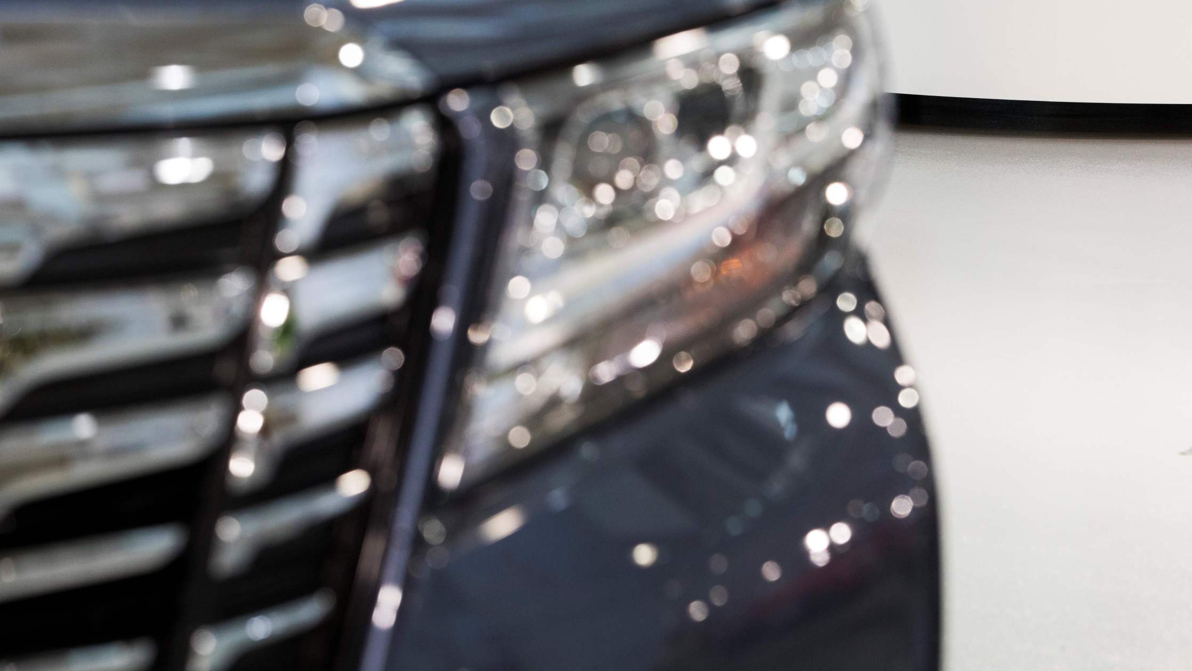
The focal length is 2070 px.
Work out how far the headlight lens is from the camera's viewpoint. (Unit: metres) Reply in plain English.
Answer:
The depth is 1.58 m.
